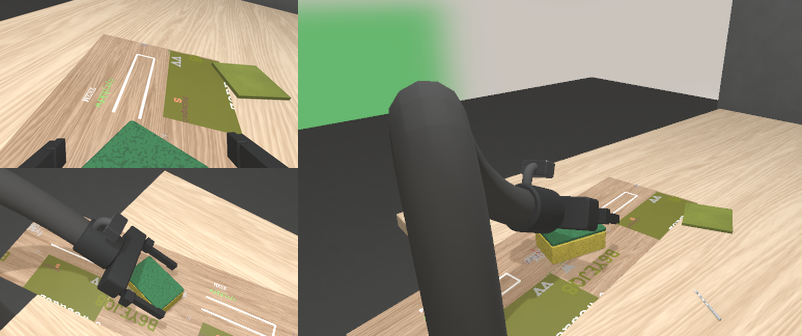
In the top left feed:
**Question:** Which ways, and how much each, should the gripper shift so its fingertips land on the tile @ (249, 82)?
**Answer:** 6.2 in to the right, 1.0 in up, 7.0 in forward

